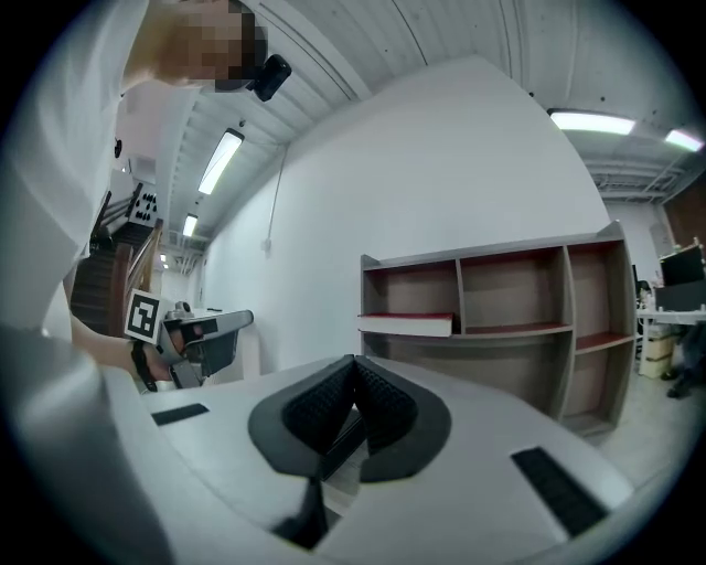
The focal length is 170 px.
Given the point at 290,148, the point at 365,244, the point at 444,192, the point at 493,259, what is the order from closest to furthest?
the point at 493,259
the point at 444,192
the point at 365,244
the point at 290,148

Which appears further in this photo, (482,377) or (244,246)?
(244,246)

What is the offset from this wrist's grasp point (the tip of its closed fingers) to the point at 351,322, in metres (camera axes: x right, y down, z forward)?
(-0.009, 0.151, 0.649)

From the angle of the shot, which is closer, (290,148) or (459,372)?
(459,372)

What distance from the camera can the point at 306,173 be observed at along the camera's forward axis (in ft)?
3.887

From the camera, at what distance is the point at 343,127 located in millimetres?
1026

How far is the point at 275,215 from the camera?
1.369 meters

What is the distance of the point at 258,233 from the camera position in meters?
1.539

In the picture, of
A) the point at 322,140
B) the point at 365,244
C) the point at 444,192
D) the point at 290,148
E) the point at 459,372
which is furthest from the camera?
the point at 290,148

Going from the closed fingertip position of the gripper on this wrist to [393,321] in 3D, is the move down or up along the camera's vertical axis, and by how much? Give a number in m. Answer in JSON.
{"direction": "down", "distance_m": 0.068}

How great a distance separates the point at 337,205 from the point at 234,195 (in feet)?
9.268

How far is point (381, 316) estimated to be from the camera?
19.87 inches

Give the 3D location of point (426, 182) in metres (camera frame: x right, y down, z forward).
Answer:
(0.310, -0.416, 0.630)

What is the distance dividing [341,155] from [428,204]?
2.475ft

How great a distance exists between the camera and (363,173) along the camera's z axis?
2.751 ft

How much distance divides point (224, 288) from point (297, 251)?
186.6cm

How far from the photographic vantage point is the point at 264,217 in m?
1.516

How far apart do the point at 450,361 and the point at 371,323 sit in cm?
31.7

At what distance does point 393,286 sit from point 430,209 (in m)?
0.349

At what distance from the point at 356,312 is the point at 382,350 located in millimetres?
199

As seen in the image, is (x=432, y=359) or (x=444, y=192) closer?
(x=432, y=359)

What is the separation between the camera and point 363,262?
0.599m

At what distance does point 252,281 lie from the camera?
4.822ft

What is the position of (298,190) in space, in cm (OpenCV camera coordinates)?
(-45.0, -70.7, 120.3)

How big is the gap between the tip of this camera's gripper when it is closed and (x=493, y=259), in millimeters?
526

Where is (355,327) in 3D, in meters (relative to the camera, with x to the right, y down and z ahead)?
(0.005, 0.220, 0.739)

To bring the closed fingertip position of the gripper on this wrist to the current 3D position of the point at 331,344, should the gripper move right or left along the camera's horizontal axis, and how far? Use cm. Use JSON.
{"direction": "left", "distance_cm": 11.1}
